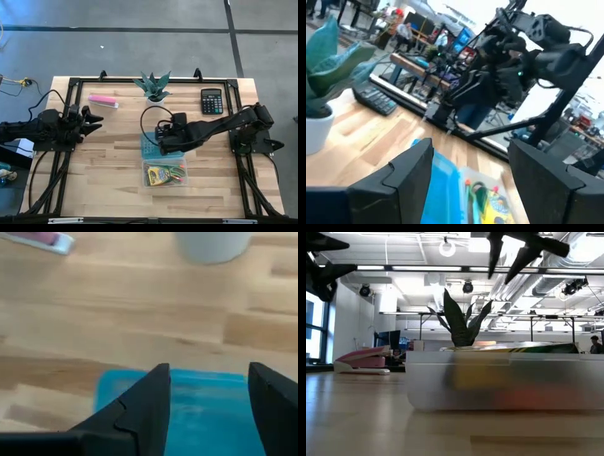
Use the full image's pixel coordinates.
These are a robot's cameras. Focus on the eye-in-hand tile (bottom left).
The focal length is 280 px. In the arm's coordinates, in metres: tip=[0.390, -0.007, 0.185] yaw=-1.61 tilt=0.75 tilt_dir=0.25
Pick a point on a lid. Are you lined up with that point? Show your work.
Lid: pixel (190, 416)
Spot straight below the gripper: (246, 408)
Offset right in the image ≈ -0.058 m
Offset up in the image ≈ -0.007 m
Image right, in the arm's axes = (cos(yaw), sin(yaw)) = (cos(-1.61), sin(-1.61)) = (-0.039, -0.999)
Image up, in the arm's axes = (-sin(yaw), cos(yaw)) = (0.999, -0.039)
Move = offset right × image right + offset up × image up = -0.058 × (-0.039, -0.999) + (-0.007) × (0.999, -0.039) = (-0.005, 0.058) m
Target = tip + move = (0.390, -0.007) + (-0.005, 0.058) = (0.385, 0.051) m
Distance to move = √((-0.005)² + 0.058²) = 0.058 m
Lined up (within 0.02 m)? 0.058 ≥ 0.02, so no
